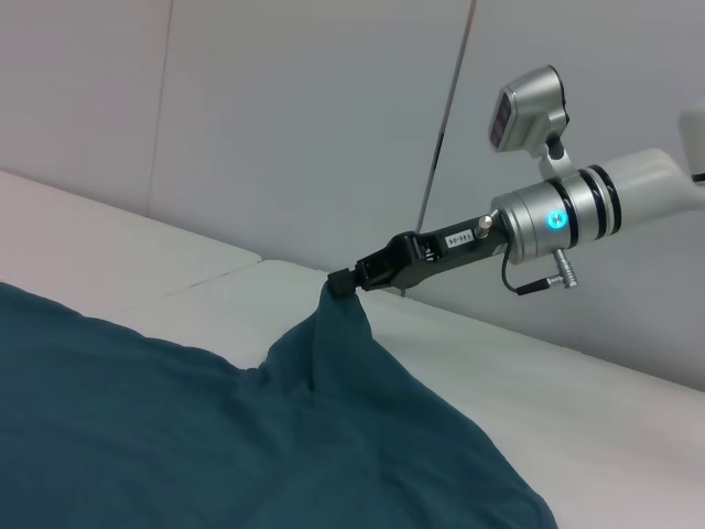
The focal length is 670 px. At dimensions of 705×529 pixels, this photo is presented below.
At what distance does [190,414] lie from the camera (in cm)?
45.4

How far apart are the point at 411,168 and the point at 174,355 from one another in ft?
1.329

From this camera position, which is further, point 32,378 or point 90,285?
point 90,285

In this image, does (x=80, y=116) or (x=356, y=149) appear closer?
(x=356, y=149)

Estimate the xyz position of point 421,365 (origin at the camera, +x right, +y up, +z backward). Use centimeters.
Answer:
(7.4, -9.3, -64.7)

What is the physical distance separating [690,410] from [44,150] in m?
0.900

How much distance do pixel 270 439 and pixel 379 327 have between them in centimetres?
30.1

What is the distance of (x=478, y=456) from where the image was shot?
1.531 ft

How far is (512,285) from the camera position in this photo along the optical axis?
0.806 m

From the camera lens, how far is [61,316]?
564mm

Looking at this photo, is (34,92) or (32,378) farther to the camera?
(34,92)

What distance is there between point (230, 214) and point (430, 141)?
289 millimetres

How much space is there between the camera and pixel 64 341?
527mm

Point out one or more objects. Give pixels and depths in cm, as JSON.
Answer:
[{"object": "cloth", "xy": [343, 353], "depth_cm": 53.0}, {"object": "grey wall", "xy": [275, 109], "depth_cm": 85.9}]

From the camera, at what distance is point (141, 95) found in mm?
918

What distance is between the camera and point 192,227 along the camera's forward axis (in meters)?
0.933

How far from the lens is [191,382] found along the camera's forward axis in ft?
1.626

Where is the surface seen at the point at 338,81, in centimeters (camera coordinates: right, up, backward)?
(-0.8, 23.0, -82.4)
